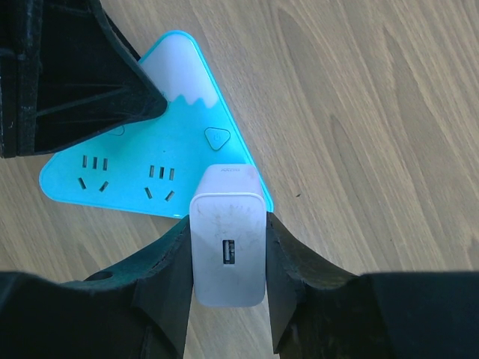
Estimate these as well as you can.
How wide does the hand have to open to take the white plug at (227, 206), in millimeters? My estimate is 31mm.
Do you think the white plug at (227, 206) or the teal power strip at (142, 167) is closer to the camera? The white plug is closer to the camera.
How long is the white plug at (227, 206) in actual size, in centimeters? I'd say 7.3cm.
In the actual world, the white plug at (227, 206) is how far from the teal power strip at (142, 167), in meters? approx 0.089m
